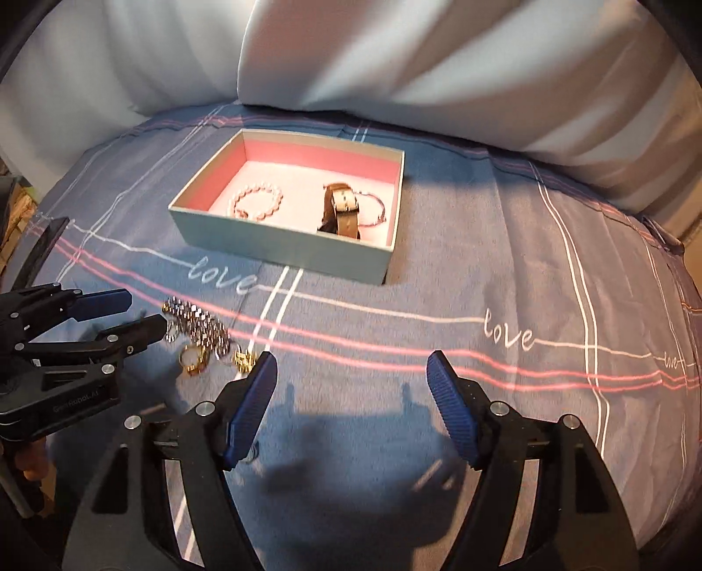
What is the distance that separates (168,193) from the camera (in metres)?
0.279

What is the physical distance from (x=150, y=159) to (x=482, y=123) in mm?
537

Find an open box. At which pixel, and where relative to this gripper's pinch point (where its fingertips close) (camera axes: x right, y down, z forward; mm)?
(281,251), offset (-57, -63, 85)

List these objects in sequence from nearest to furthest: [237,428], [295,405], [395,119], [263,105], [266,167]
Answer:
1. [237,428]
2. [295,405]
3. [266,167]
4. [395,119]
5. [263,105]

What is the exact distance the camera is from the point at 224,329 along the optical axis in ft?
0.631

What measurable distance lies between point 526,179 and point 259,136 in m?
0.395

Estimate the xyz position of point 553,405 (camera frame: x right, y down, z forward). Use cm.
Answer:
(16.9, 10.1, 16.0)

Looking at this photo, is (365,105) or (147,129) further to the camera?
(147,129)

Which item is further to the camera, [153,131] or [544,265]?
[153,131]

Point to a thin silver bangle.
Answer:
(375, 213)

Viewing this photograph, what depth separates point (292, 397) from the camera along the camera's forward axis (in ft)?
0.552

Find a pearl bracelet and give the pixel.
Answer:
(258, 201)

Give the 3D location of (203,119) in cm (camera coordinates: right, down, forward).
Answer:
(-29.0, -32.5, 40.2)

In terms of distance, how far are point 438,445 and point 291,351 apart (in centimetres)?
12.1

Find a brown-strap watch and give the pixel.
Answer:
(345, 211)

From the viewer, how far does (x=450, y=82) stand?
0.793ft

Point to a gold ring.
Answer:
[193,361]

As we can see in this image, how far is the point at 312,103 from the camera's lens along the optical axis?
0.339 metres

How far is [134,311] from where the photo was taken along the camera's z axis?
183 mm

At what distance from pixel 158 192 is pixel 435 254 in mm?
355

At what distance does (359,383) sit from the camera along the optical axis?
0.176 metres

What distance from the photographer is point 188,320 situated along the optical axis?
0.189 m
